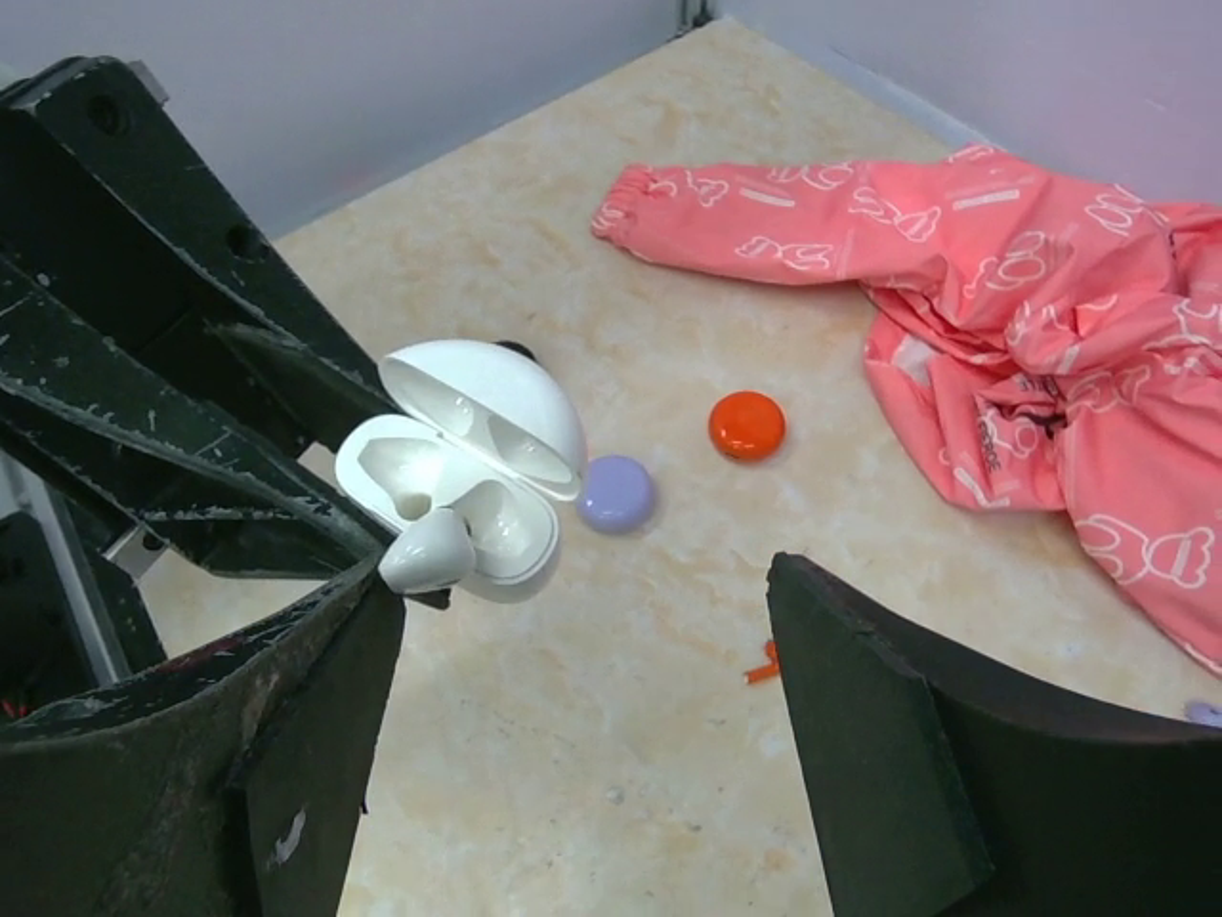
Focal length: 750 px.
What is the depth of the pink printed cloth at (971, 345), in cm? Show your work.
Real size ≈ 19.6 cm
Endpoints: (905, 447), (1079, 180)
Apparent size = √((1079 - 905)² + (447 - 180)²) = 319 px
Depth = focal length · real size / apparent size = 750 · 19.6 / 319 = 46.1 cm
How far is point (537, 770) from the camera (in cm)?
39.4
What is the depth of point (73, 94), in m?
0.141
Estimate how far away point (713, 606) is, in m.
0.435
